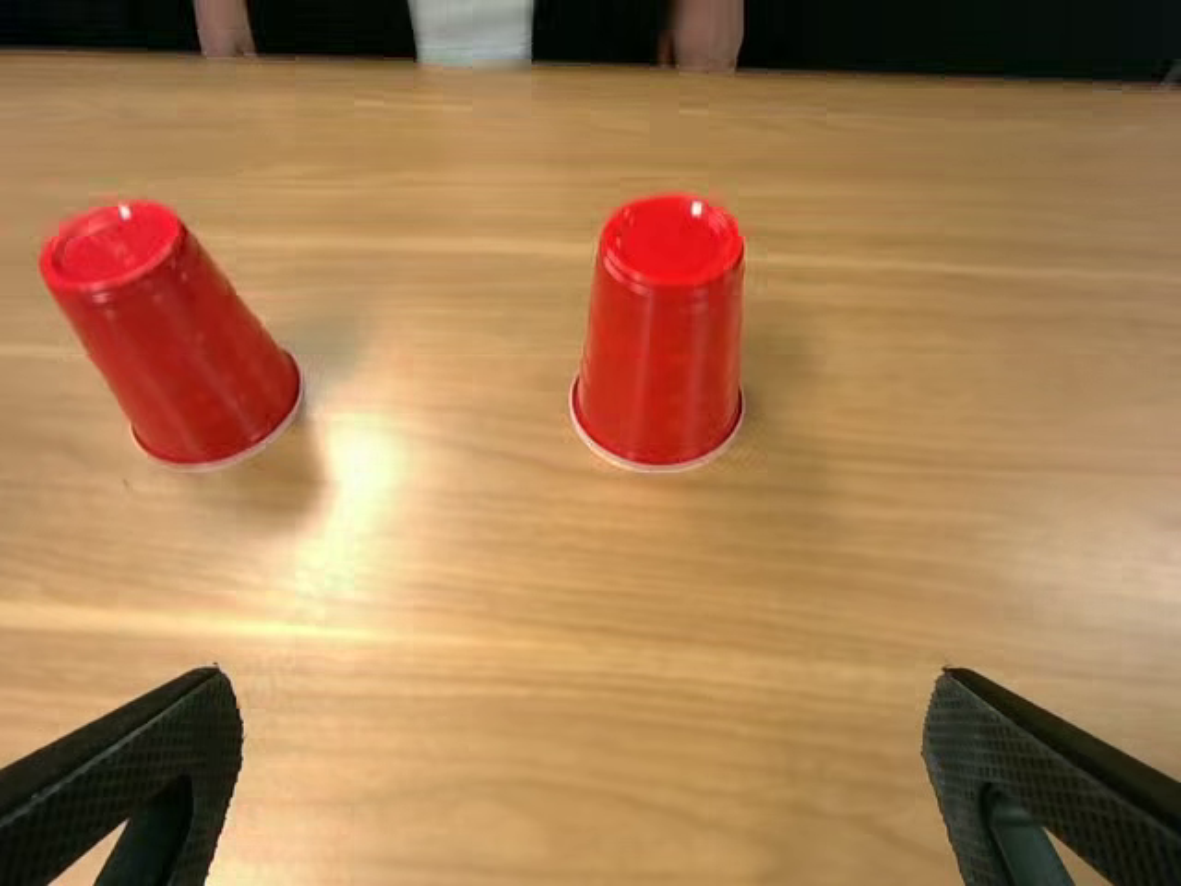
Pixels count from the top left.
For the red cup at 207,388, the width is 75 mm.
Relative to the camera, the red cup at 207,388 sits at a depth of 360 mm.
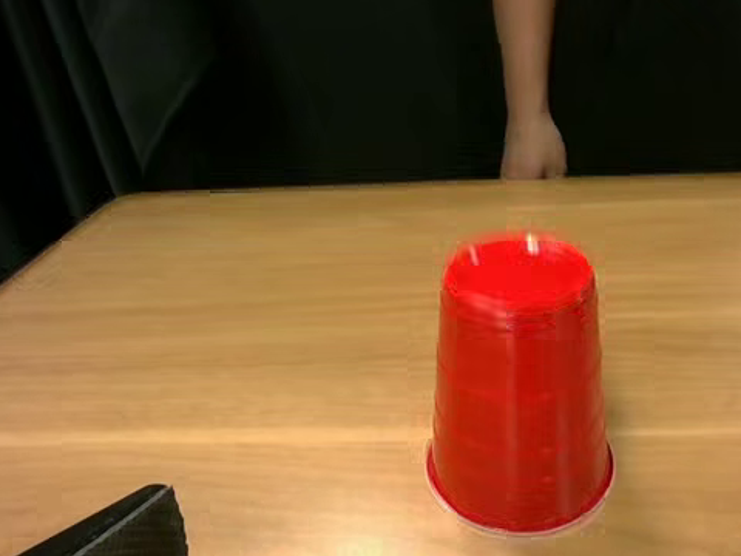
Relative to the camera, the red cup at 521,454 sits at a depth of 252 mm.
